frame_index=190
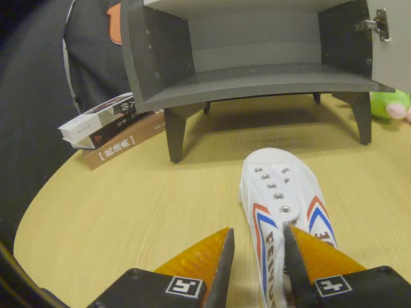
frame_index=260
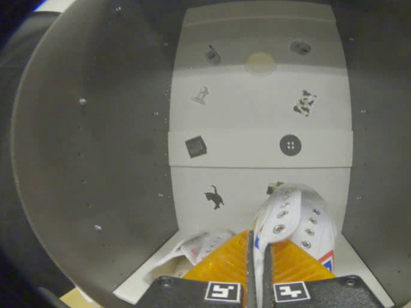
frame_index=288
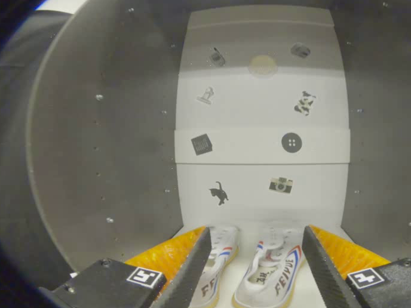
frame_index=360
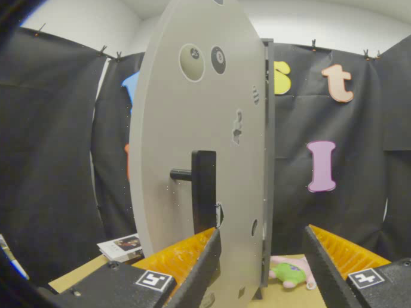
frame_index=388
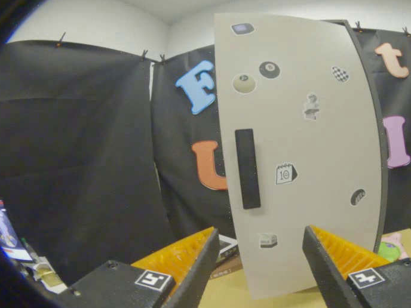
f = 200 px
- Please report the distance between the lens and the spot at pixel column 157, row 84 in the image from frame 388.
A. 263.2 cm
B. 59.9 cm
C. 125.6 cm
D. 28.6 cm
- C
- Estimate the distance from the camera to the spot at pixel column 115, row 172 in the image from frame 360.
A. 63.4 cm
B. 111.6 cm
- B
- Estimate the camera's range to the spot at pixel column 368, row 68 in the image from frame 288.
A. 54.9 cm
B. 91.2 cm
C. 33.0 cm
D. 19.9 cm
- D
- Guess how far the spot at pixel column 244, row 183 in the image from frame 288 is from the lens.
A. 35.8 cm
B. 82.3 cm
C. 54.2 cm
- A
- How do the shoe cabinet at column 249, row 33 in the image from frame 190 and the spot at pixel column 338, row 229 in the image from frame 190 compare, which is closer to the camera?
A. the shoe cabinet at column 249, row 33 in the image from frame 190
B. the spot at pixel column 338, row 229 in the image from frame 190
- B
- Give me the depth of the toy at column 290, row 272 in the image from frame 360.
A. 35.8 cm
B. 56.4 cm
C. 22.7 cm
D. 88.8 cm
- B
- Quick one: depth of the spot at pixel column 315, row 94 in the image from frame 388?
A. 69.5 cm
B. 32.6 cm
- B
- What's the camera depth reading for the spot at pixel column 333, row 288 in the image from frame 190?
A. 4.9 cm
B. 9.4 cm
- A
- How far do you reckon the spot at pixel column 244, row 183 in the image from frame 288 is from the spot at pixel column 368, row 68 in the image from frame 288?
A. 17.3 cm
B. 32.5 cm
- B
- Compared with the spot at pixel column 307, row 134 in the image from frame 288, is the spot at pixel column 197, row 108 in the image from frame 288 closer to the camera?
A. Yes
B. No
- B
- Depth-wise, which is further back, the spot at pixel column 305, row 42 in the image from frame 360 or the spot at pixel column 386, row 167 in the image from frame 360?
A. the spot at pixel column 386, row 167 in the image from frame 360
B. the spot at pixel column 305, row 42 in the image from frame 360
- B
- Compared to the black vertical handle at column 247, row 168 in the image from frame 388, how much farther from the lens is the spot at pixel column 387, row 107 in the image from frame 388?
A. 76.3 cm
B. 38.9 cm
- B
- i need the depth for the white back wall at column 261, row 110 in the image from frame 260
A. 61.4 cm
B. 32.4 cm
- B
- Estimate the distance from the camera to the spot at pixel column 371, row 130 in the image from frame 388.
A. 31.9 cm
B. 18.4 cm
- A
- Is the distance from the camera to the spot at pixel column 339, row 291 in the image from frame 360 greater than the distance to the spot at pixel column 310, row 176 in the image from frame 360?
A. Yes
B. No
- B
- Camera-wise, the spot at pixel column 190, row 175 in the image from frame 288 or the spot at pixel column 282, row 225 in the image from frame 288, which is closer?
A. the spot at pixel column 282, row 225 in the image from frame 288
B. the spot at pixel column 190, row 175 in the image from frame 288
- A
